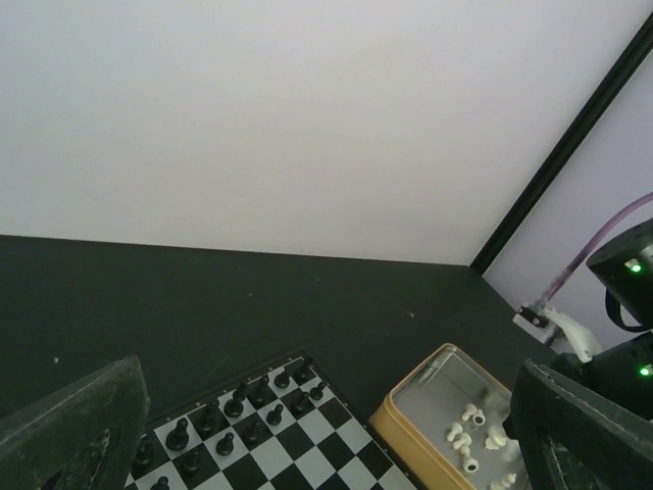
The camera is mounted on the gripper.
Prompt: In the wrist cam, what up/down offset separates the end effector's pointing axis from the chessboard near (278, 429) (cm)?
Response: 27.3 cm down

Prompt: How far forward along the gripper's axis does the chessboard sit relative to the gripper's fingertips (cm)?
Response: 21.4 cm

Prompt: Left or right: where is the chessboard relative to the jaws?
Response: Left

